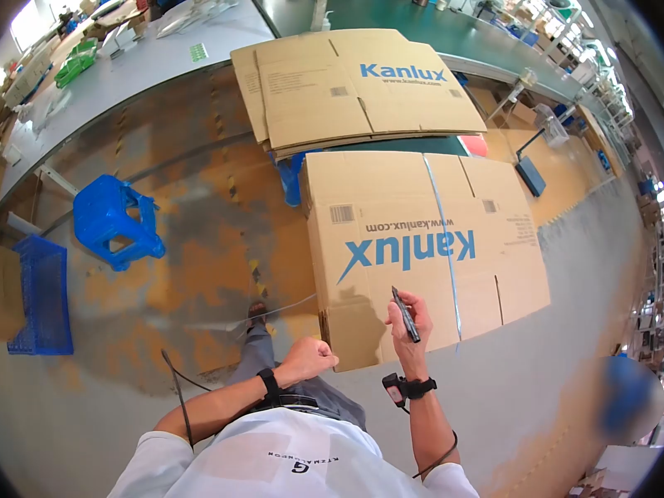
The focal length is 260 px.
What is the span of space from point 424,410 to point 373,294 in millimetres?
269

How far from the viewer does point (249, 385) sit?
1.204 ft

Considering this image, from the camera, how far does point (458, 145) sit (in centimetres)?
90.0

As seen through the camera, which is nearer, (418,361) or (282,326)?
(418,361)

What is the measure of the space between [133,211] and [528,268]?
1998mm

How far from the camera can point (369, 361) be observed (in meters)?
0.51

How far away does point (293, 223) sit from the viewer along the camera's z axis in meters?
1.37

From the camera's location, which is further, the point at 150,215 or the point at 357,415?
the point at 150,215

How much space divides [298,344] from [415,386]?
0.761 feet

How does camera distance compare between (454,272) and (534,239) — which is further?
(534,239)

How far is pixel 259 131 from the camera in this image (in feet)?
2.12

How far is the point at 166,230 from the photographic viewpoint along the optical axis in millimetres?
1352

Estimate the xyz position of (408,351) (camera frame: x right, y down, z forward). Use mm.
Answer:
(133, 177, 403)

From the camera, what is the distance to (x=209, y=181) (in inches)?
58.12

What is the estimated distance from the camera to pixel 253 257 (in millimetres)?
1412

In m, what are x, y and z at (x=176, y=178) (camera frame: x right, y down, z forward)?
(-1.050, -0.482, 1.450)

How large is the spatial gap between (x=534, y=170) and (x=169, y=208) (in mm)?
3500

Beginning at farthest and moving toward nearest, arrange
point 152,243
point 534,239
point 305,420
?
point 152,243 → point 534,239 → point 305,420

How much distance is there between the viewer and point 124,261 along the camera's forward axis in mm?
1081

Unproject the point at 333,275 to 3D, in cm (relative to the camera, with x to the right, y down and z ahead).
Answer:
(0.4, 5.7, 54.3)

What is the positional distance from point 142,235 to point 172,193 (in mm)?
443

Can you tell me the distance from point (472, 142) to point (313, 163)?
1.26 metres

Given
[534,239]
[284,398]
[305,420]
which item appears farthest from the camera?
[534,239]
